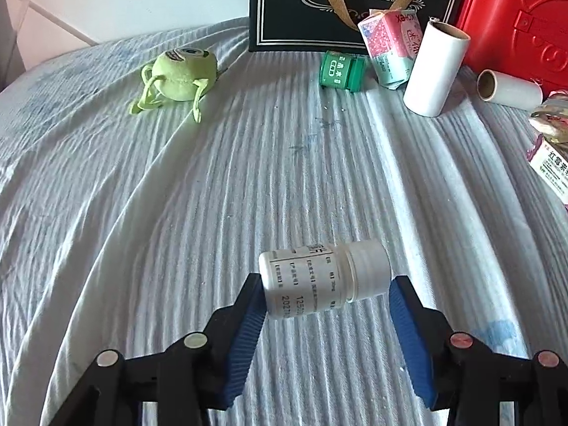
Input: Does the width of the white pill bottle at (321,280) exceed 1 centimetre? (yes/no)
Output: Yes.
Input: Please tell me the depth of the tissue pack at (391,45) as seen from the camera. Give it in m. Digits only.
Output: 0.301
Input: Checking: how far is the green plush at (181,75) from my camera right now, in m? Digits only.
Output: 0.242
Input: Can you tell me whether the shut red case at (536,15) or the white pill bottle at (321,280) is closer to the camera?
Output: white pill bottle
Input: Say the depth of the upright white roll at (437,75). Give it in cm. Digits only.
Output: 27.7
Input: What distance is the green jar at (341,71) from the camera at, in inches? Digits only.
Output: 11.7
